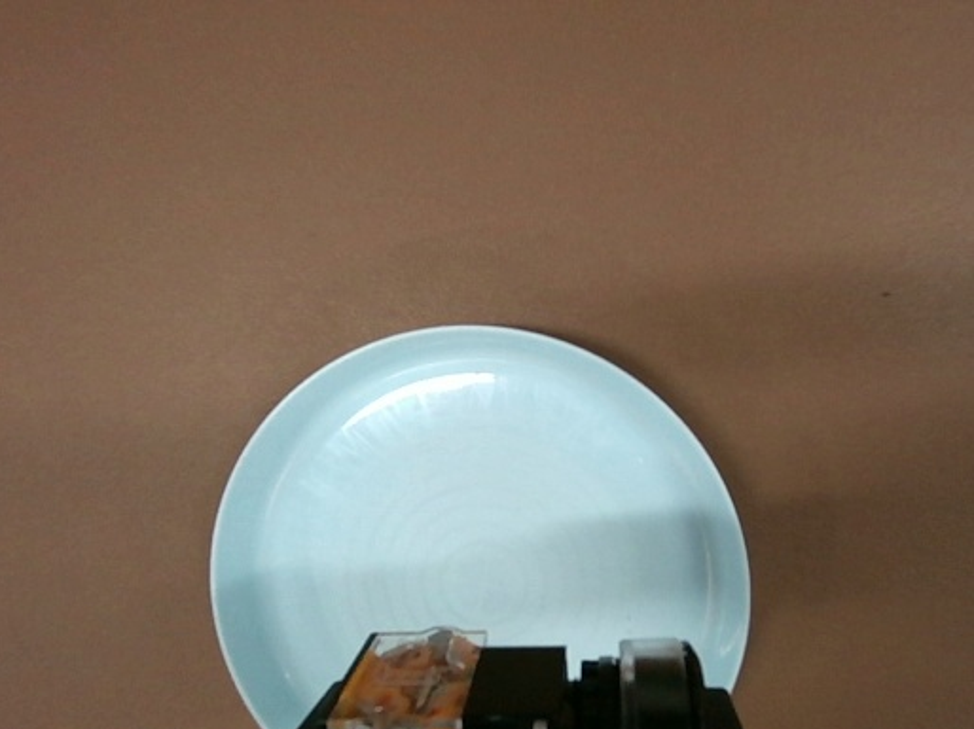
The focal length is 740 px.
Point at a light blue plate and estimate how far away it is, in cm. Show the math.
Position in the image: (489, 481)
Edges: (212, 554), (725, 489)
Span in the image = √((725 − 212)² + (554 − 489)²) = 517 px
True span ≈ 17.6 cm
Depth = focal length × true span / span in the image = 740 × 17.6 / 517 = 25.2 cm
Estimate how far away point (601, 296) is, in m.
0.249
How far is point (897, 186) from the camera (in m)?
0.238
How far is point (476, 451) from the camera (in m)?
0.256
